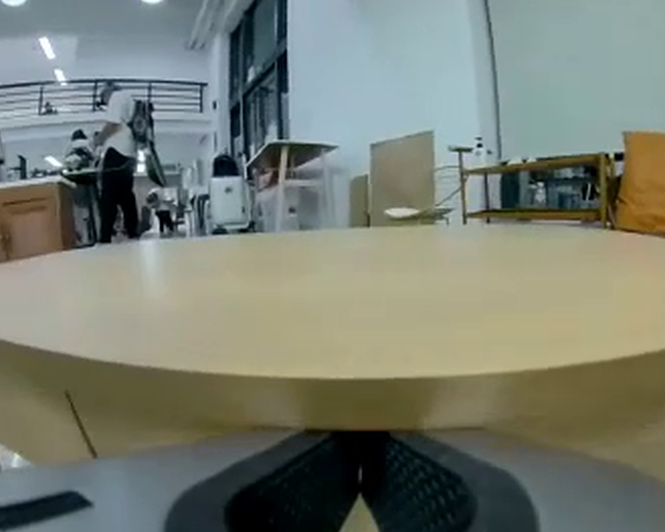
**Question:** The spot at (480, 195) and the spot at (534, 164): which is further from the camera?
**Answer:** The spot at (480, 195).

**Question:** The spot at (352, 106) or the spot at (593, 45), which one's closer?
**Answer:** The spot at (593, 45).

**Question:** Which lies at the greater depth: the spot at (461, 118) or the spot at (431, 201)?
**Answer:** The spot at (431, 201).

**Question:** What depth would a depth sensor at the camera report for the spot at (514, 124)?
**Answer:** About 1.56 m.

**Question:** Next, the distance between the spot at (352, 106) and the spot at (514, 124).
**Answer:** About 1.40 m.

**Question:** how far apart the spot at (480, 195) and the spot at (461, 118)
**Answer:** About 0.51 m.

